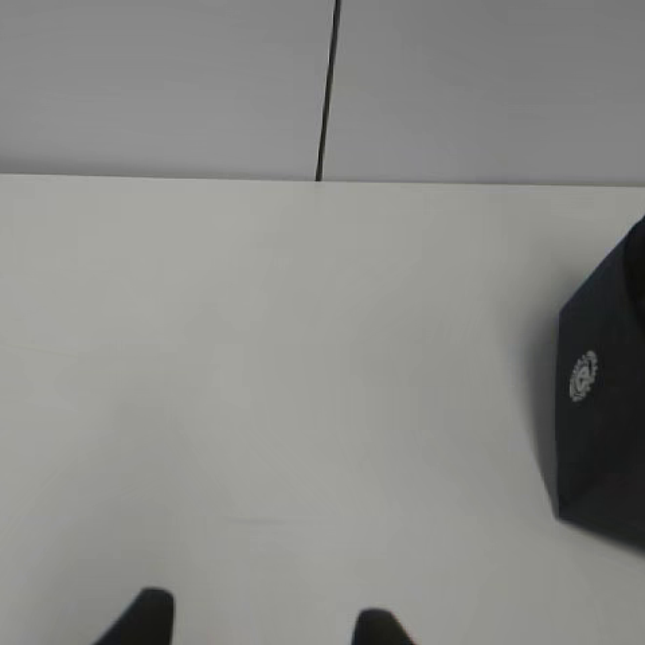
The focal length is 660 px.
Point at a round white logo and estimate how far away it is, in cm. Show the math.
Pixel: (582, 379)
Opposite edges: (575, 400), (592, 350)
Apparent size = √((592 − 575)² + (400 − 350)²) = 53 px
Real size ≈ 3.4 cm
Distance from the camera = focal length × real size / apparent size = 660 × 3.4 / 53 = 42.3 cm
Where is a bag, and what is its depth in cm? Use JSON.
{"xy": [618, 341], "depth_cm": 39.3}
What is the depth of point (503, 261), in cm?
62.7
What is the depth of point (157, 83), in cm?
68.4
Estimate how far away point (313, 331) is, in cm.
54.3
